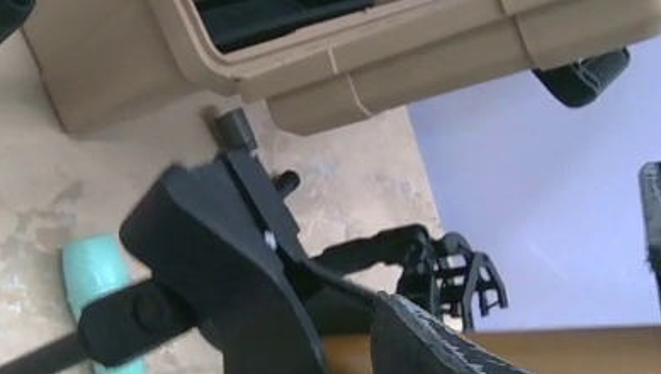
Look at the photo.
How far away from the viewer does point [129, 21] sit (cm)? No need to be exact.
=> Roughly 45 centimeters from the viewpoint.
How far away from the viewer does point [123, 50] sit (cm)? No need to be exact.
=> Roughly 46 centimeters from the viewpoint.
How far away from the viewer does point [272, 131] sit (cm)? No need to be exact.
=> Roughly 73 centimeters from the viewpoint.
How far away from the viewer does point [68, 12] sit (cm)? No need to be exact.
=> Roughly 48 centimeters from the viewpoint.
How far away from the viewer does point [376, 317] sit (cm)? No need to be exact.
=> Roughly 14 centimeters from the viewpoint.
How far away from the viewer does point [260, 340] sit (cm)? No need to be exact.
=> Roughly 19 centimeters from the viewpoint.
